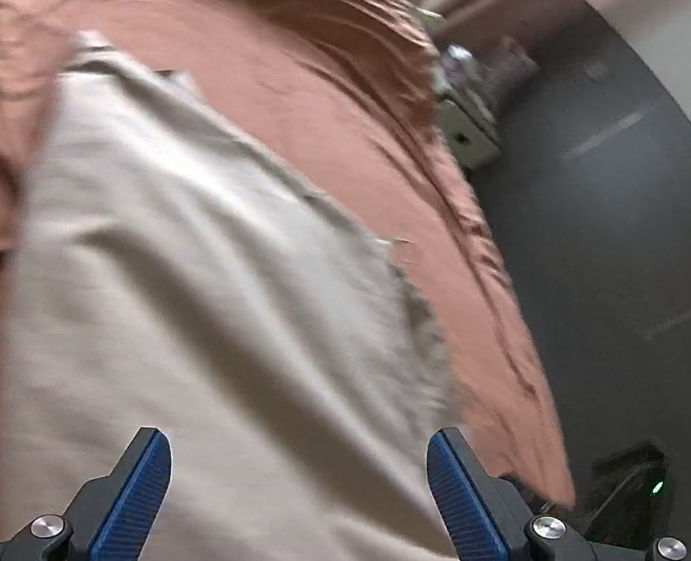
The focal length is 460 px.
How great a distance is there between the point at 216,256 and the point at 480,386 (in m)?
0.391

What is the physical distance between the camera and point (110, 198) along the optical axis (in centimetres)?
20.8

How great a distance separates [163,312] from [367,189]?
0.364 meters

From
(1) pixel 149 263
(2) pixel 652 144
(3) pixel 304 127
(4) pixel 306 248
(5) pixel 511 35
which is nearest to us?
(1) pixel 149 263

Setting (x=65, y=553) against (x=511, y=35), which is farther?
(x=511, y=35)

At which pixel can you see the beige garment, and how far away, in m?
[219,333], 0.212 m

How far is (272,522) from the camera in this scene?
182 mm

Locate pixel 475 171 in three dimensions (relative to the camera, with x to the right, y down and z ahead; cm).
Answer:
(52.1, -43.5, 175.2)

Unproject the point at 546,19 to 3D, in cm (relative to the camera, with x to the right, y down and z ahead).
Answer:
(82.6, -104.5, 150.5)

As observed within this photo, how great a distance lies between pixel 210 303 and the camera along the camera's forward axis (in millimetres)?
214

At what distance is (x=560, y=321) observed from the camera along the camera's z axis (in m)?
1.437

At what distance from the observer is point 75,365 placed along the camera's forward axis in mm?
164

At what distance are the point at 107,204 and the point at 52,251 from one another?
39mm

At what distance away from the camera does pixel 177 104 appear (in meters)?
0.285

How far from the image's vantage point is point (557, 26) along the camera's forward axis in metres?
1.564

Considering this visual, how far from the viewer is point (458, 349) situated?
51.5 cm

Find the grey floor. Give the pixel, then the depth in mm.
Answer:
(666, 258), 1235 mm

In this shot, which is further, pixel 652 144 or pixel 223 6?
pixel 652 144

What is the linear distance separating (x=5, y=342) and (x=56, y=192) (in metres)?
0.082
